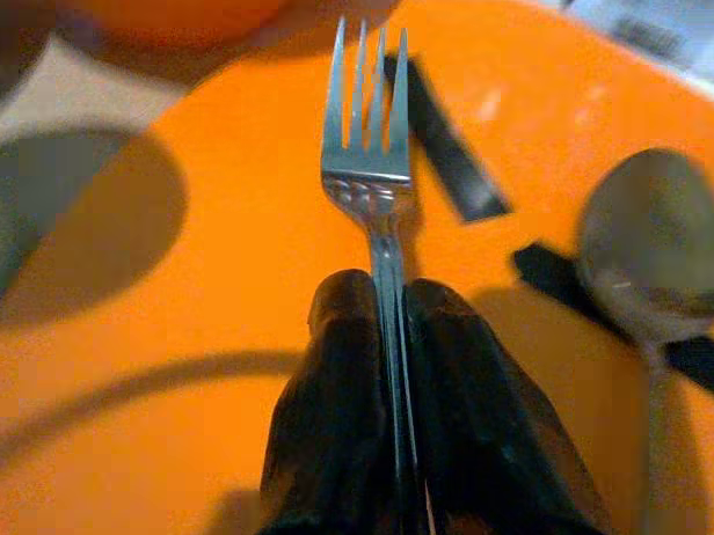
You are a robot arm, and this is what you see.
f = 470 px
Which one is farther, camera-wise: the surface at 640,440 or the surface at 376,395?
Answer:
the surface at 640,440
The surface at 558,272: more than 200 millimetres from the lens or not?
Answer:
nope
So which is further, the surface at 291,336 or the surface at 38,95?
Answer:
the surface at 38,95
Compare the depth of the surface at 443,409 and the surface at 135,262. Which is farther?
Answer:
the surface at 135,262
